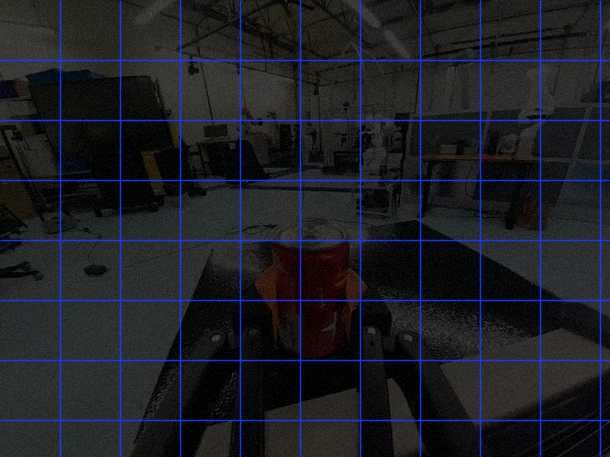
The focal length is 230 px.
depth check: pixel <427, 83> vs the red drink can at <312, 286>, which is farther Pixel <427, 83>.
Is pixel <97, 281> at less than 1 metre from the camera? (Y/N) N.
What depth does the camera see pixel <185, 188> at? 3.85 metres.
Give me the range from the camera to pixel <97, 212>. 3.51 metres.
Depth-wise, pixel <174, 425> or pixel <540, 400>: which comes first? Pixel <174, 425>.
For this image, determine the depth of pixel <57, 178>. 3.92 metres.
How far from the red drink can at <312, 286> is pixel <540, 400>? 0.21 metres.
